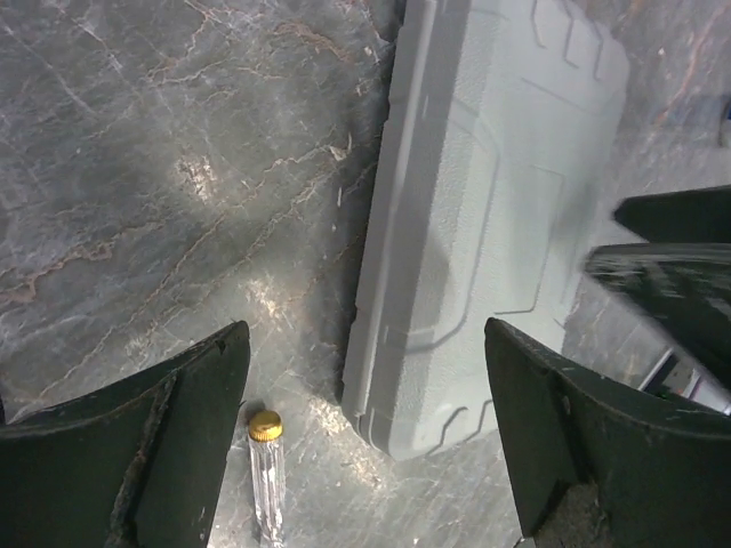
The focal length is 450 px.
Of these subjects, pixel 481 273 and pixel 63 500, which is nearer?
pixel 63 500

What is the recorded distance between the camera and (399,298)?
0.17m

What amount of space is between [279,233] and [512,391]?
10.3cm

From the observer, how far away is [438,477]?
285 millimetres

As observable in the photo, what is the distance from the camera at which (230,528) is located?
0.20 metres

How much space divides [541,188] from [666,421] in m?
0.14

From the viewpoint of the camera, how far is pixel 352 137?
184 millimetres

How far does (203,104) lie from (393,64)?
3.24 inches

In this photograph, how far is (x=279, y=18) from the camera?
15.4cm

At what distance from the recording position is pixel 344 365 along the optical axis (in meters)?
0.21

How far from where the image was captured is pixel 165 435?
8.8 centimetres

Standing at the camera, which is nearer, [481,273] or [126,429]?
[126,429]

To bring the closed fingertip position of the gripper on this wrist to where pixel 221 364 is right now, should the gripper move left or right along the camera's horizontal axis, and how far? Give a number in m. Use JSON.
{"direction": "left", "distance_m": 0.039}

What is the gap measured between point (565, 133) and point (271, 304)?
144 mm

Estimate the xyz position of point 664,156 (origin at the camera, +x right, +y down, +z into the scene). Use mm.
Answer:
(242, -98, 368)

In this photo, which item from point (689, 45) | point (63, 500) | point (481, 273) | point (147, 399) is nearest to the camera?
point (63, 500)

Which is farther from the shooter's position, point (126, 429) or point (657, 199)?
point (657, 199)

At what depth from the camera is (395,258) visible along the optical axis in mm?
175

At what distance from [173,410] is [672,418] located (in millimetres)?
92

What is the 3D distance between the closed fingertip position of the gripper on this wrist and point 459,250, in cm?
5.0

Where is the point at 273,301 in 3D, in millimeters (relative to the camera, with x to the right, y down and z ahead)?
(-40, 11, 181)

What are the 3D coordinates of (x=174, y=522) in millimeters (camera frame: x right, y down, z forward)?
(-41, 52, 92)

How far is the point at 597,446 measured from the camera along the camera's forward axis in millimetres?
76

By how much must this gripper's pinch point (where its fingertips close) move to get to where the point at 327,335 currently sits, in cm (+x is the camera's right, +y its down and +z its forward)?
(-1.8, 0.7, 5.3)

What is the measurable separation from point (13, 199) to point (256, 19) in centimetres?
9.3

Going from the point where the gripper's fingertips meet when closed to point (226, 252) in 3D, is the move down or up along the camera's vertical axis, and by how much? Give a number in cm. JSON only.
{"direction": "up", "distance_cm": 2.8}

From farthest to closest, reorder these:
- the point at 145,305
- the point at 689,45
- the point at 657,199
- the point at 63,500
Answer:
the point at 689,45 → the point at 657,199 → the point at 145,305 → the point at 63,500
